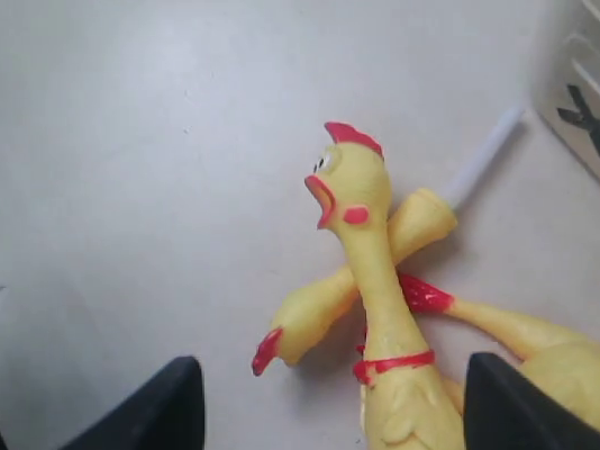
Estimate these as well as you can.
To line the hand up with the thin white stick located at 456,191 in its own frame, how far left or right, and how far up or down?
9.2 centimetres to the right; 3.1 centimetres down
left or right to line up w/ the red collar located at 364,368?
right
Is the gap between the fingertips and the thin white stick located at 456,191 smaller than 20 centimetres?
No
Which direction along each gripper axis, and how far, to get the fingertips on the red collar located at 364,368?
1.9 centimetres to the right; 11.1 centimetres down; 18.5 centimetres forward
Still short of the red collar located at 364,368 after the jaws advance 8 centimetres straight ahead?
Yes
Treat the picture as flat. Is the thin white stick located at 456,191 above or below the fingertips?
Above
